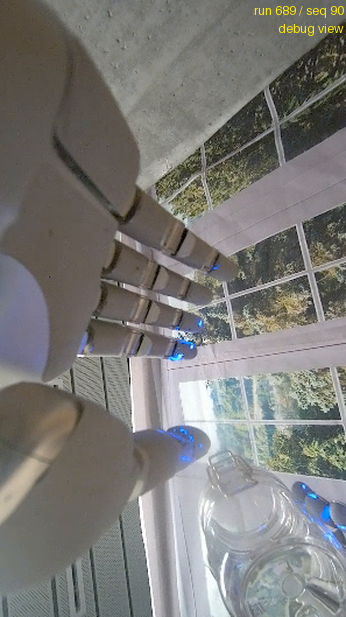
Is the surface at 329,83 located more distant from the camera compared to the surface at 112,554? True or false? false
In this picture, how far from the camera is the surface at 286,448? ~23.1 inches
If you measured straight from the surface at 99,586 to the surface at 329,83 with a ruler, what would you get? ~83.0 inches
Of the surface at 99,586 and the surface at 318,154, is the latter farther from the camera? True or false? false
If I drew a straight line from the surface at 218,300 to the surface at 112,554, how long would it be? ~59.6 inches
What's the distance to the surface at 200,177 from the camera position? ~33.1 inches
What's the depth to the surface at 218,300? ~29.5 inches
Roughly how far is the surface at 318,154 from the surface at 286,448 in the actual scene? ~26.2 inches
